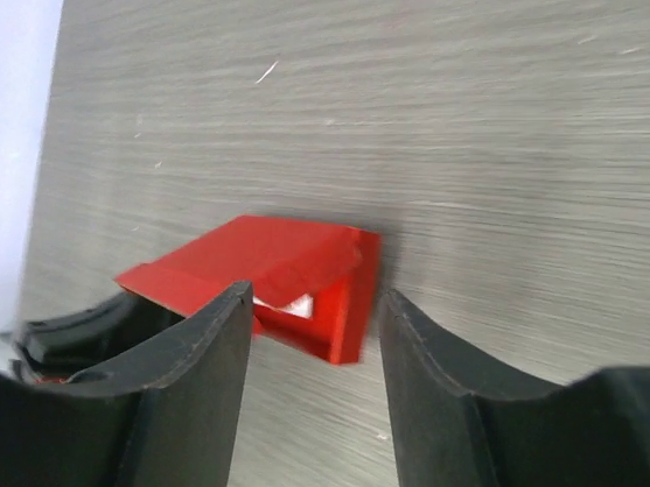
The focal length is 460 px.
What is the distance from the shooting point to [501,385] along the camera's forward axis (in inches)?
2.74

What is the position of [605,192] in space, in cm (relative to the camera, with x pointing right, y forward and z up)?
(14.1, 22.8, 2.6)

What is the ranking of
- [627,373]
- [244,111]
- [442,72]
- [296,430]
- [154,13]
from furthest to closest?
1. [154,13]
2. [244,111]
3. [296,430]
4. [442,72]
5. [627,373]

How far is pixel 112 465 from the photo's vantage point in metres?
0.058

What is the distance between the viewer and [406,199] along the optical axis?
0.293 m

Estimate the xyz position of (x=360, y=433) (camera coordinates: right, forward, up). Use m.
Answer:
(0.023, 0.302, -0.126)

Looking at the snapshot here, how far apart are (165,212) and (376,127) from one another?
0.783 feet

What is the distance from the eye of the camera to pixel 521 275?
24.9cm

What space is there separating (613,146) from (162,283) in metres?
0.255

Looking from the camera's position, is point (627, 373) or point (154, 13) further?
point (154, 13)

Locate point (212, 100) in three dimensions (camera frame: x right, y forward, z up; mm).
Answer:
(-102, 413, 130)

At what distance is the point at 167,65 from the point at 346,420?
377mm

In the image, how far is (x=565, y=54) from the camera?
9.54 inches

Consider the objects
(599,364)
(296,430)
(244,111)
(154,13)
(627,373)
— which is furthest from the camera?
(154,13)

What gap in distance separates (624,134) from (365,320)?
0.172m

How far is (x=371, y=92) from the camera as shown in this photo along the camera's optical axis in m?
0.313

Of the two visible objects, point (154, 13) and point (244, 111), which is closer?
point (244, 111)

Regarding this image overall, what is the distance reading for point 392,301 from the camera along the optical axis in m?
0.127

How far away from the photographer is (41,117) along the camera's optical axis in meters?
0.634

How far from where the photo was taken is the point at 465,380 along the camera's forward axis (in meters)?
0.073

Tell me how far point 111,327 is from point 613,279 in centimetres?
28.0

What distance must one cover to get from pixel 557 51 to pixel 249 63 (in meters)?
0.243

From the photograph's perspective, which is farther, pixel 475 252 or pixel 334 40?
pixel 334 40
